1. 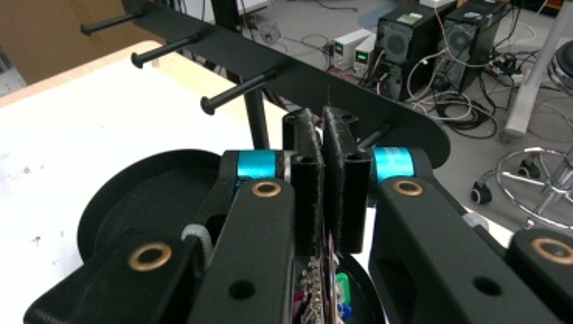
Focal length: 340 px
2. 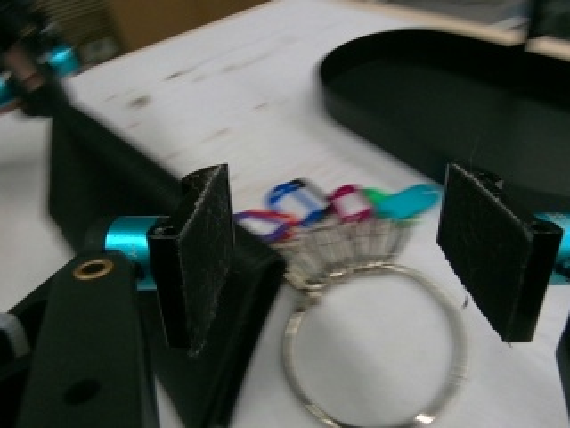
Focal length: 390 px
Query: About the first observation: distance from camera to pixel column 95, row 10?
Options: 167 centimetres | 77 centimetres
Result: 167 centimetres
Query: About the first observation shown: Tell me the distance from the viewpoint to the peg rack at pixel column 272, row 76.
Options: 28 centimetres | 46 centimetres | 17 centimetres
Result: 17 centimetres
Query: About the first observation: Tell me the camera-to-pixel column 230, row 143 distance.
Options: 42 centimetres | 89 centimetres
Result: 42 centimetres
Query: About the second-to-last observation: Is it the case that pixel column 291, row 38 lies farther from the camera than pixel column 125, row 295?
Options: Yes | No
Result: Yes
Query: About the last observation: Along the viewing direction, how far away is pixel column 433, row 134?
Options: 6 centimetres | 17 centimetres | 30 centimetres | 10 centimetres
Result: 30 centimetres
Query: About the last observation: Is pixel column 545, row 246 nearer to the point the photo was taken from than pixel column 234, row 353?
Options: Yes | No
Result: Yes
